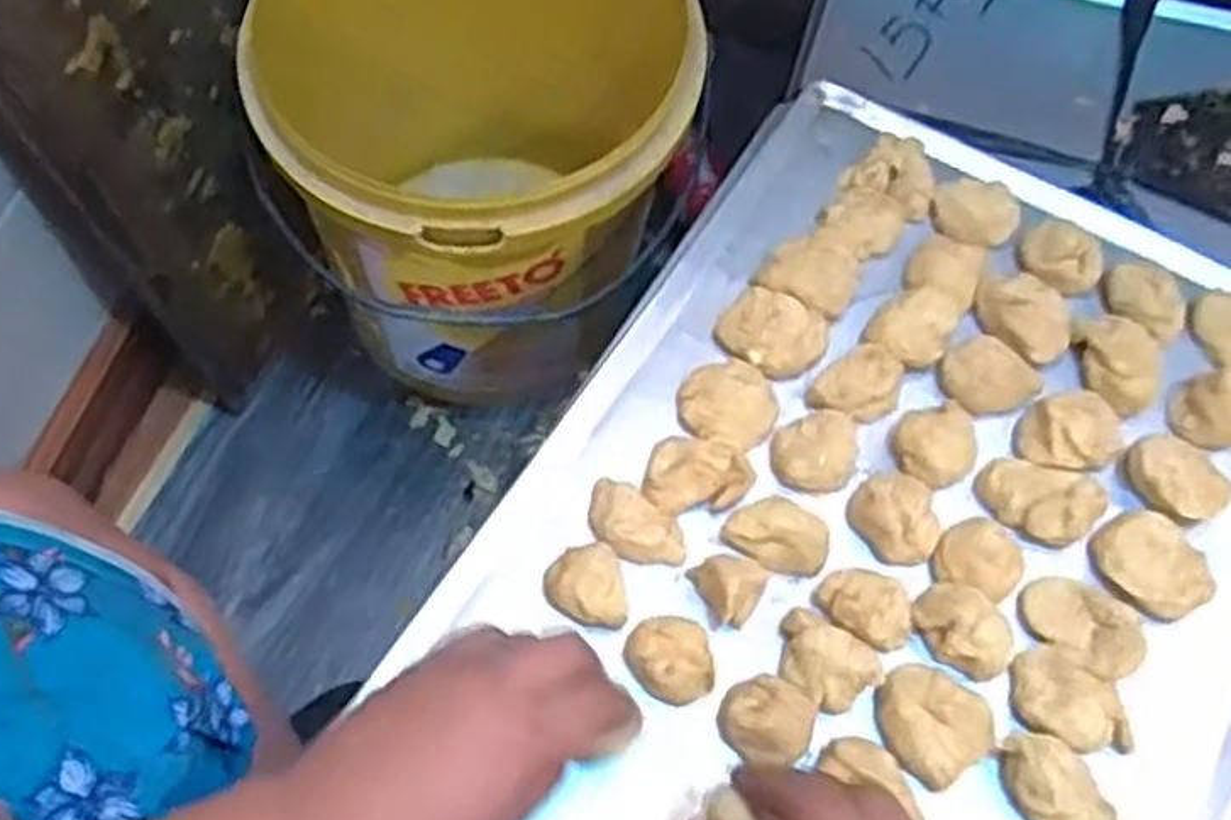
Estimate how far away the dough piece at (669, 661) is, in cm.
47.3
